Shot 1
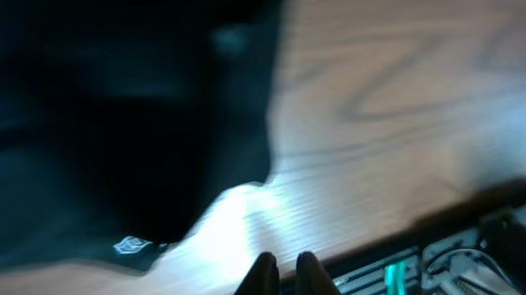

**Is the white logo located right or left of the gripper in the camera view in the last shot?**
left

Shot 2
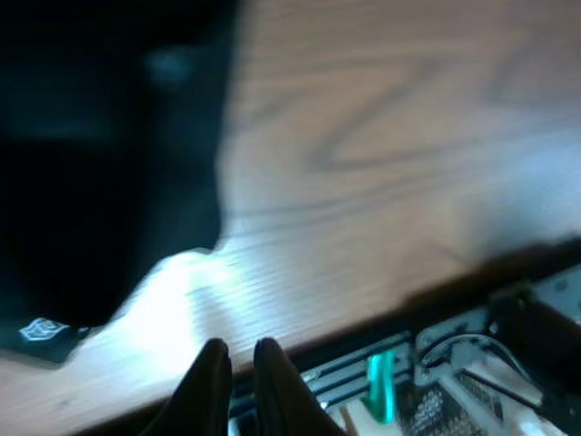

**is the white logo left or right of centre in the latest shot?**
left

